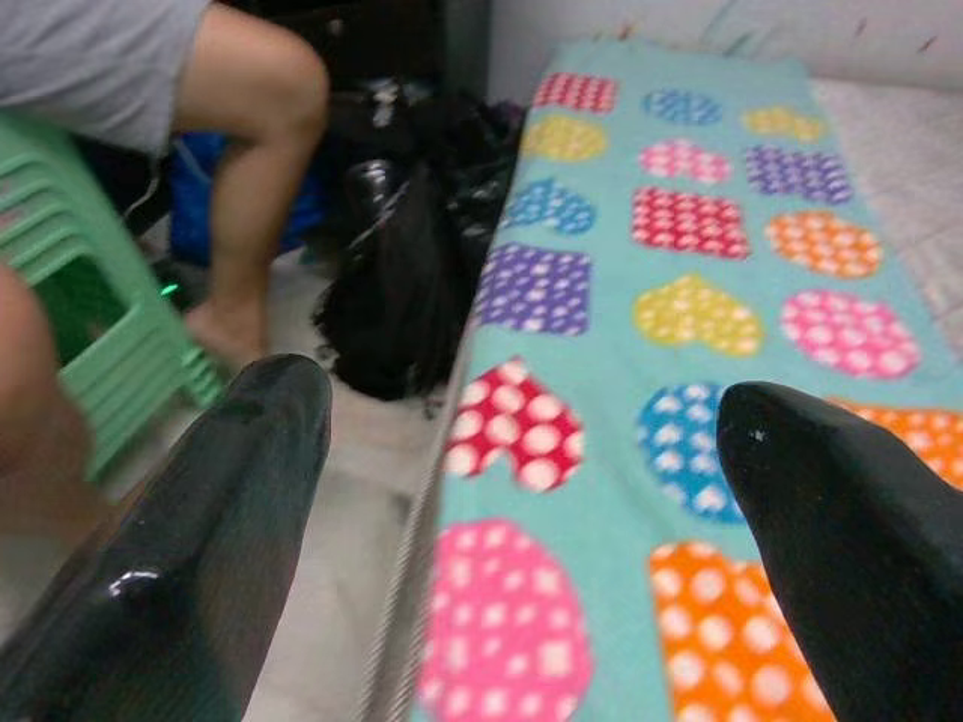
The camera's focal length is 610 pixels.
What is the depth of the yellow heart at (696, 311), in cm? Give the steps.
Real size: about 12.5 cm
Opposite edges: (635, 302), (760, 322)
Size in pixels = sqrt((760 - 635)^2 + (322 - 302)^2) = 127 px
Depth = focal length * real size / size in pixels = 610 * 12.5 / 127 = 60.0 cm
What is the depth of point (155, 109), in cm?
67.4
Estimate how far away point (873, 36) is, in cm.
109.1
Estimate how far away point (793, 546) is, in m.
0.08
